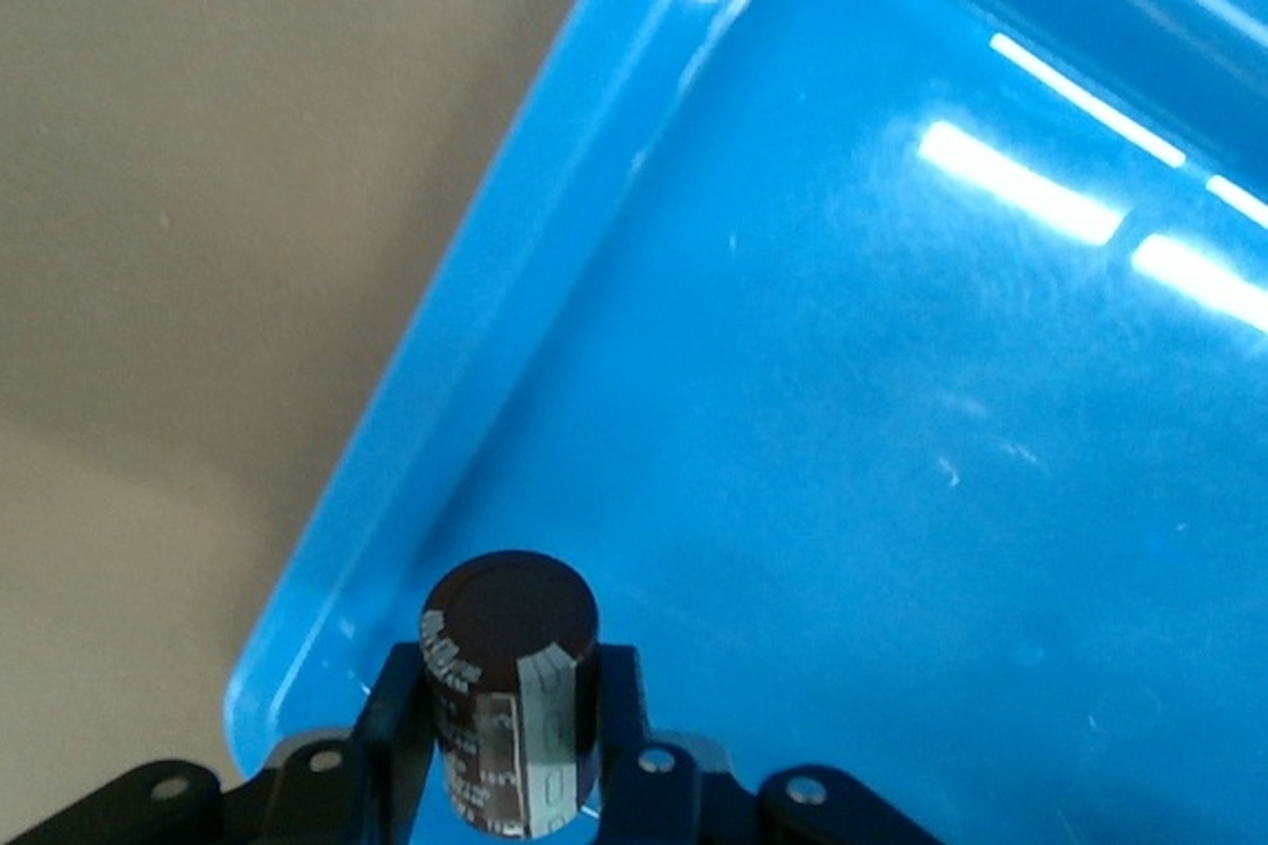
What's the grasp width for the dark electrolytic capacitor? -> 2.5 centimetres
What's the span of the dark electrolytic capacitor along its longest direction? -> 4.9 centimetres
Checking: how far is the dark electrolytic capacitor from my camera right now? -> 13.0 centimetres
